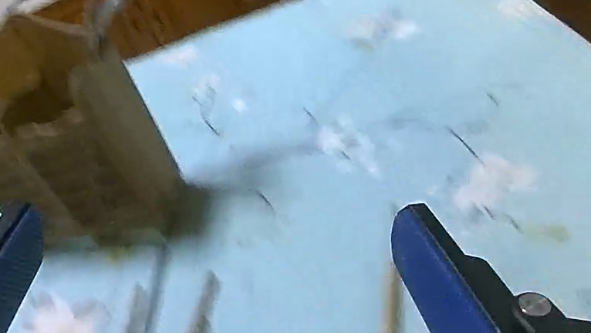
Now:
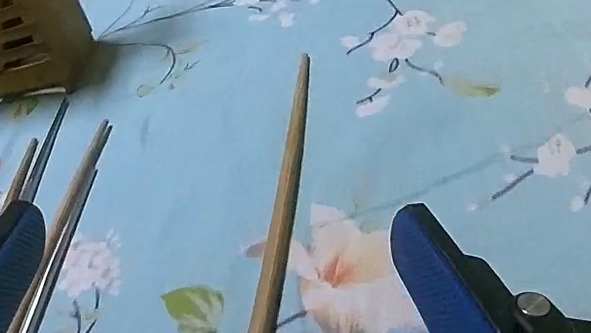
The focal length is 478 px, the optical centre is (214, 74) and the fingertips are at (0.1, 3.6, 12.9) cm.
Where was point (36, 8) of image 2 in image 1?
[129, 159]
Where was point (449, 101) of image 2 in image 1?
[525, 248]
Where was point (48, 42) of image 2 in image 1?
[141, 191]
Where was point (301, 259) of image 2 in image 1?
out of view
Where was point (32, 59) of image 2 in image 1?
[126, 207]
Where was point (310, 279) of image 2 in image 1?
out of view
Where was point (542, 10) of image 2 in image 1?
out of view
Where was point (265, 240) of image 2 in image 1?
out of view
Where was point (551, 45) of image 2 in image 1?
out of view
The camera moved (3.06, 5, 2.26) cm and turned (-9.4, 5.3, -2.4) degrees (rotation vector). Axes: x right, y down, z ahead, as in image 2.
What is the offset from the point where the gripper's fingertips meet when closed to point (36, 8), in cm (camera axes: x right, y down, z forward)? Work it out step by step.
In image 1: (129, 159)
Lens distortion: too large to triangulate
Estimated depth ≈ 29.4 cm
Right of the camera ≈ -11.6 cm
Down from the camera ≈ -4.3 cm
From the fingertips = (right, down, depth) − fingertips = (-11.6, -4.3, 29.4) − (0.1, 3.6, 12.9) = (-11.7, -7.9, 16.5) cm
Between the fingers? no
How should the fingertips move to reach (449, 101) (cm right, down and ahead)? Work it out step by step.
In image 1: (525, 248)
Lens distortion: too large to triangulate
Estimated depth ≈ 20.3 cm
Right of the camera ≈ 11.0 cm
Down from the camera ≈ 1.3 cm
From the fingertips = (right, down, depth) − fingertips = (11.0, 1.3, 20.3) − (0.1, 3.6, 12.9) = (10.9, -2.3, 7.4) cm
Between the fingers? no
